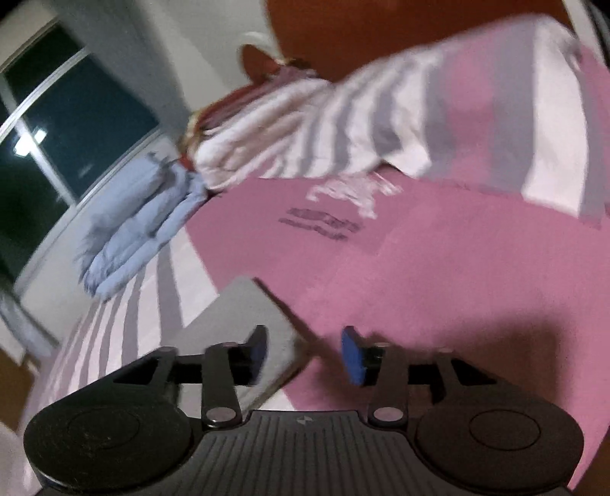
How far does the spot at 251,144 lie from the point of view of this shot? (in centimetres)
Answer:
76.4 cm
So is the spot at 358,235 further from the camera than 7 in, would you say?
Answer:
yes
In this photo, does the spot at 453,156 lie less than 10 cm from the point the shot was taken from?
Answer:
no
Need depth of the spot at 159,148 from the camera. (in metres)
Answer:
1.447 m
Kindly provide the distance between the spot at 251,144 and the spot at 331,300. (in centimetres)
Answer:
67.9 cm
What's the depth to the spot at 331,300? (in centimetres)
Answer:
22.7 cm
